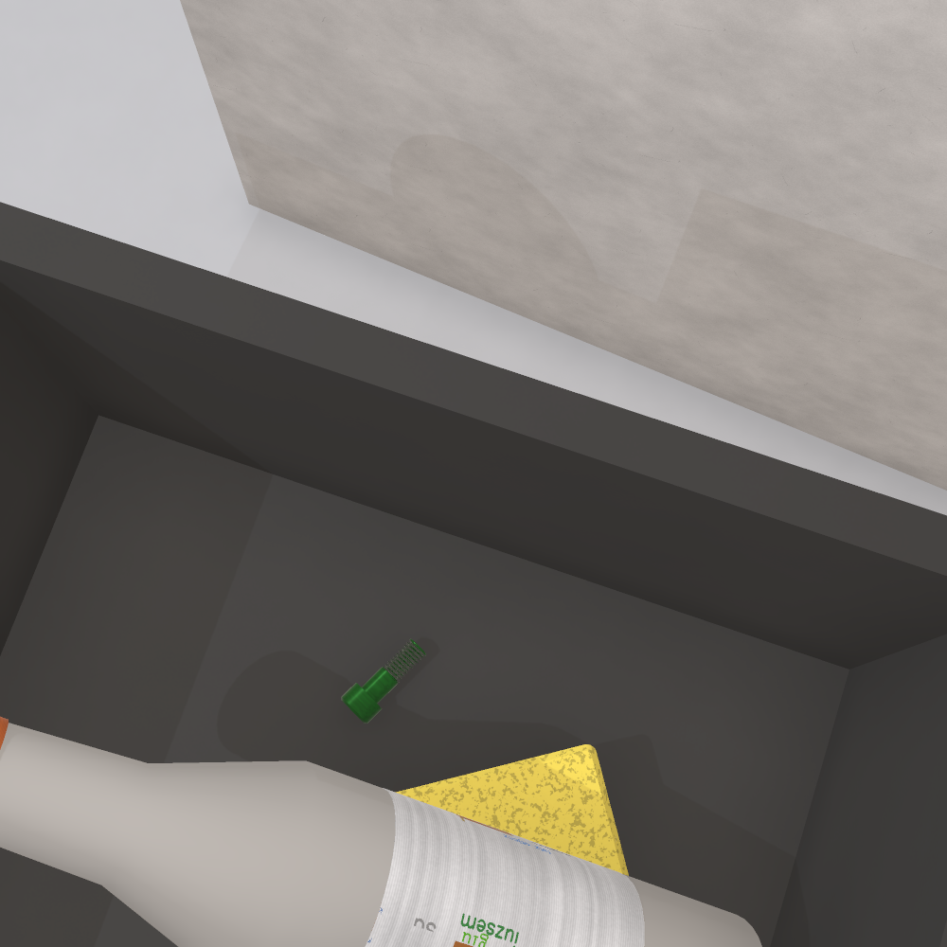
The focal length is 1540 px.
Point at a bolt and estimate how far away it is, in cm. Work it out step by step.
Position in the image: (381, 683)
Edges: (352, 711), (418, 646)
Size in the image = √((418 − 352)² + (711 − 646)²) = 93 px
True size ≈ 3.0 cm
Depth = focal length × true size ÷ size in the image = 1540 × 3.0 ÷ 93 = 49.7 cm
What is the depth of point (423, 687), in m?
0.516
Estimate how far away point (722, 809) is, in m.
0.509
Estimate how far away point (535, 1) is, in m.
0.827
